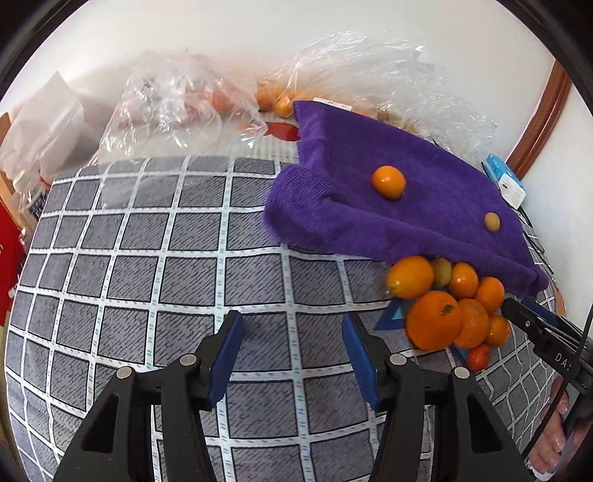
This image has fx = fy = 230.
Q1. What's the distance from my viewpoint to the purple towel at pixel (355, 218)?
A1. ~0.139 m

Q2. What's the distance from my viewpoint to the grey checked cloth at pixel (148, 259)?
A2. ~0.134 m

Q3. What's the distance from my viewpoint to the surface at (437, 352)?
A3. ~0.135 m

